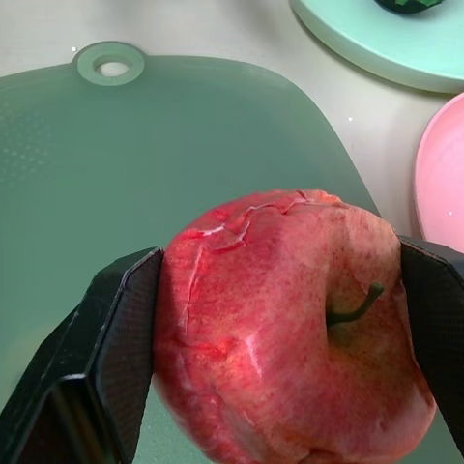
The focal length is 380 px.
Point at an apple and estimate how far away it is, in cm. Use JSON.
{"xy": [285, 364], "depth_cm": 6.9}
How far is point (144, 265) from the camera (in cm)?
8.2
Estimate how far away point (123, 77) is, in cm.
20.9
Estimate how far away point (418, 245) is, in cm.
8.9
